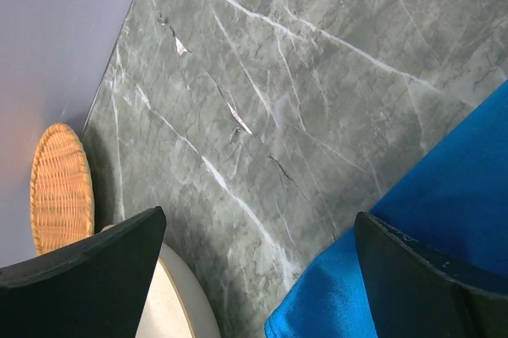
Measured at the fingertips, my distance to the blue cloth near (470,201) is 8.5 cm.
